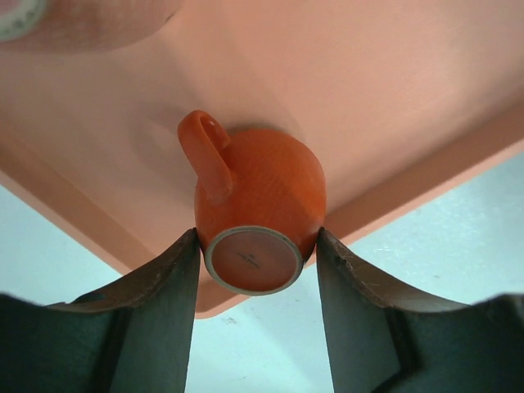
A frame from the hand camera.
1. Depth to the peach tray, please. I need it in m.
0.155 metres
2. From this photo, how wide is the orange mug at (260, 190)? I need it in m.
0.059 metres
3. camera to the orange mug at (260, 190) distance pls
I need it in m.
0.120 metres
